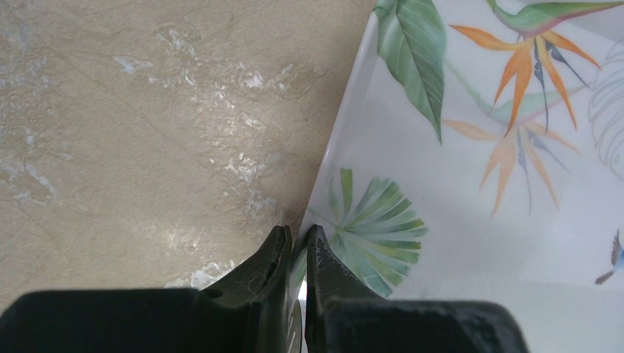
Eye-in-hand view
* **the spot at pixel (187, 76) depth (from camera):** 14.0 cm
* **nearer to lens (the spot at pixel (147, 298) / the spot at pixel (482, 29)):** the spot at pixel (147, 298)
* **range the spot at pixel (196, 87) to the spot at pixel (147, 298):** 12.7 cm
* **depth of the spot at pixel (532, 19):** 14.2 cm
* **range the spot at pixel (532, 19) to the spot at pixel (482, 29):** 2.4 cm
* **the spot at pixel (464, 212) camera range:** 15.7 cm
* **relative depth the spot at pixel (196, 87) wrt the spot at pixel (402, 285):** -2.2 cm
